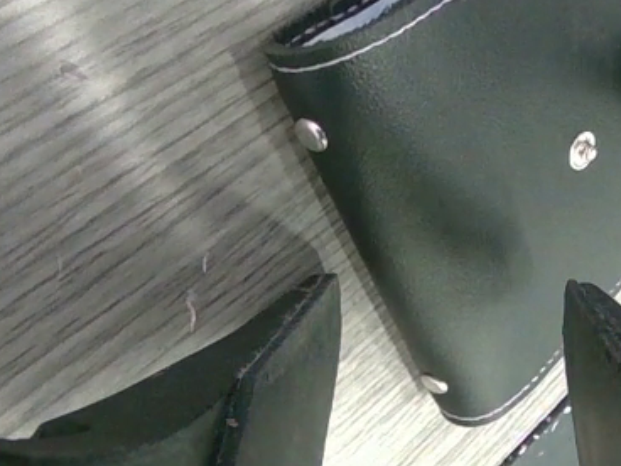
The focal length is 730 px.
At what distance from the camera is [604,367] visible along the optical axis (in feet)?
0.317

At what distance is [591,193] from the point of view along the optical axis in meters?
0.160

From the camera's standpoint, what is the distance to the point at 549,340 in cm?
17.4

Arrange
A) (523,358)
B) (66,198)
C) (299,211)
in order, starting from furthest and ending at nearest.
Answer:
(523,358)
(299,211)
(66,198)

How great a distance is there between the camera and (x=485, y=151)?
137 millimetres

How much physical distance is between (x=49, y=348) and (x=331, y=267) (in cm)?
5.3

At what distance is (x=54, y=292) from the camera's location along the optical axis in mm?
125

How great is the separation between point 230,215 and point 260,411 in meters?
0.049

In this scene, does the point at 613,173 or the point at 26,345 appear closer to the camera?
the point at 26,345

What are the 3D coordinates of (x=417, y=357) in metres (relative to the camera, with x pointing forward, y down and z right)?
(0.162, 0.027, 0.024)

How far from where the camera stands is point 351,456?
18.0 cm

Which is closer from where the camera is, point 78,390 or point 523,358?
point 78,390

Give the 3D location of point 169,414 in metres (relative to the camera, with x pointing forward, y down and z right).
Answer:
(0.085, 0.020, -0.015)

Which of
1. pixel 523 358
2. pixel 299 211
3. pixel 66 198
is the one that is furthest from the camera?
pixel 523 358

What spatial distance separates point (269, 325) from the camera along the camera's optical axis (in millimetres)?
119

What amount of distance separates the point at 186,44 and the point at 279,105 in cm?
2.0

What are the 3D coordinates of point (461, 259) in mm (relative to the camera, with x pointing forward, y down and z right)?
(146, 5, 31)

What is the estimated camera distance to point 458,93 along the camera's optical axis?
0.129m

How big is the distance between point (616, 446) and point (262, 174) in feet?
0.251

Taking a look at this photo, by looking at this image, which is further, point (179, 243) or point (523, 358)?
point (523, 358)

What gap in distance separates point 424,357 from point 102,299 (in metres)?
0.068

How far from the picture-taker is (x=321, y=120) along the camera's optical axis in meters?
0.125

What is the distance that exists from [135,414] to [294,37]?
0.220ft
